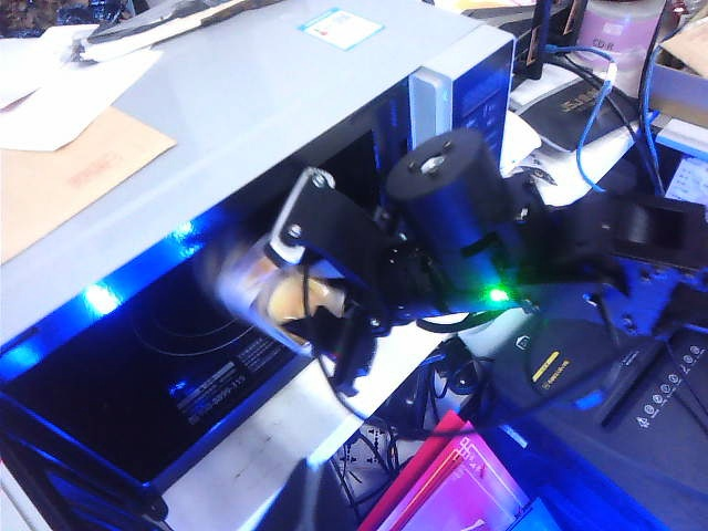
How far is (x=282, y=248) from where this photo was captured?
0.310 meters

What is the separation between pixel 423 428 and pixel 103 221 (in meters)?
0.730

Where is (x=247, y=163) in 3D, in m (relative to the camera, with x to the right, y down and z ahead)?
(-0.076, -0.068, 0.329)

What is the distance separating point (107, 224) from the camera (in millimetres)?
305

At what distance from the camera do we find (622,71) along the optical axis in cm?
74.5

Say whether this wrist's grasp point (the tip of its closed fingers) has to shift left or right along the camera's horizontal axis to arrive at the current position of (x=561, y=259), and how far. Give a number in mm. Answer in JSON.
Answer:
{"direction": "right", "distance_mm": 114}

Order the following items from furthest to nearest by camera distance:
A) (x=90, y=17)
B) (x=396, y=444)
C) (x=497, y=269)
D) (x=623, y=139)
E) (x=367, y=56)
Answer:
(x=396, y=444)
(x=623, y=139)
(x=90, y=17)
(x=367, y=56)
(x=497, y=269)

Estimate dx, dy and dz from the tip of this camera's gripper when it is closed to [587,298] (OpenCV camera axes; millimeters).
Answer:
(126, -22, 167)

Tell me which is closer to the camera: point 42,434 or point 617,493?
point 42,434

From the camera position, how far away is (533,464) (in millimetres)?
761

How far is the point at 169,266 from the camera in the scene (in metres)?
0.307

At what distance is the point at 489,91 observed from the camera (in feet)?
1.337

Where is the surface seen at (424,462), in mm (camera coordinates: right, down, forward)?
(89, 286, 733)

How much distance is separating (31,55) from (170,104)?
174mm

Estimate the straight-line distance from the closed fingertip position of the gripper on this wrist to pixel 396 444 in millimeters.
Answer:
823

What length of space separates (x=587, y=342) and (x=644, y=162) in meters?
0.274

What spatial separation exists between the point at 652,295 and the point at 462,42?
0.246 m

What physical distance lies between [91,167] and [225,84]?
11.7cm

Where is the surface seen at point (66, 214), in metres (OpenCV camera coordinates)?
(-0.184, -0.033, 0.314)

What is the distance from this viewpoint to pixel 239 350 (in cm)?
49.8

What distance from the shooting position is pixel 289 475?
0.466 meters

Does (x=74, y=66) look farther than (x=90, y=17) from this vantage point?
No

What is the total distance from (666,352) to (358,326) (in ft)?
1.934

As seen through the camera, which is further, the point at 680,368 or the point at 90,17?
the point at 680,368

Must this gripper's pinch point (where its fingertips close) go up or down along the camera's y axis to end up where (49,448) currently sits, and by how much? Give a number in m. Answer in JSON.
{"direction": "down", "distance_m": 0.073}

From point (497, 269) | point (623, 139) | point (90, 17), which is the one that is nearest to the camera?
point (497, 269)

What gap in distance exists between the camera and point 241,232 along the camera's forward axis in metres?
0.336
